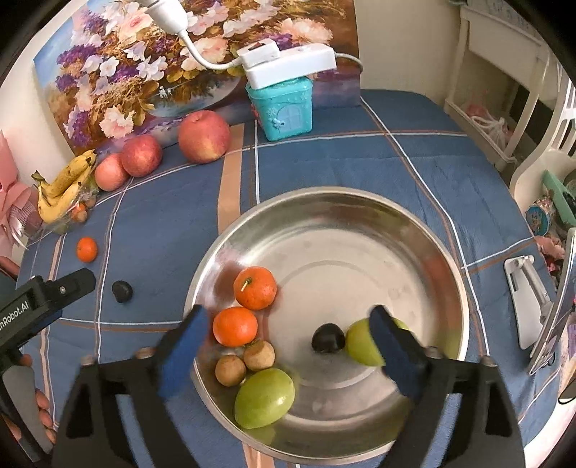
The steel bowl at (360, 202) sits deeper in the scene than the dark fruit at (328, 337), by 4 centimetres.
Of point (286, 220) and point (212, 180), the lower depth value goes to point (286, 220).
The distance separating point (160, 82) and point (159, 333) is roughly 36 centimetres.
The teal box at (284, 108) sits 24 centimetres from the camera.
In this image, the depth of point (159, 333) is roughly 18 centimetres.
